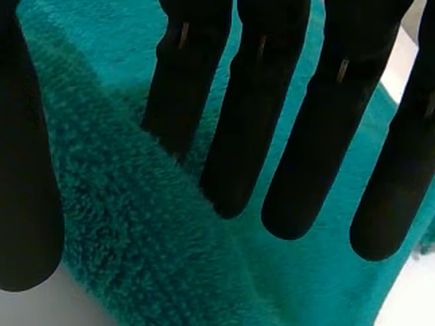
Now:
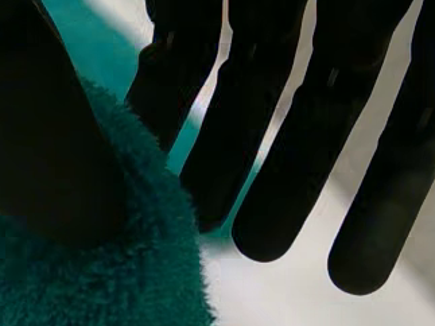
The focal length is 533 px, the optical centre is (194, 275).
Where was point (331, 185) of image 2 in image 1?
out of view
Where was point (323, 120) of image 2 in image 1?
moved
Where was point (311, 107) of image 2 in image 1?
moved
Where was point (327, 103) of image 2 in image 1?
moved
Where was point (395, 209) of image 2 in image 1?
moved
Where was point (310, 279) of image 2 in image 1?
out of view
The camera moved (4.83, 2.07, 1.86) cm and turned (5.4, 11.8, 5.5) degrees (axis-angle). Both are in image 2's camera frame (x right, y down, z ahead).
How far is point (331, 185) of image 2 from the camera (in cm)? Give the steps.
Same point in image 1: out of view, so can't triangulate
Estimated depth ≈ 61.2 cm
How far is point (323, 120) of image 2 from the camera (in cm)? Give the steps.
Same point in image 1: it moved, so can't triangulate
Estimated depth ≈ 13.2 cm
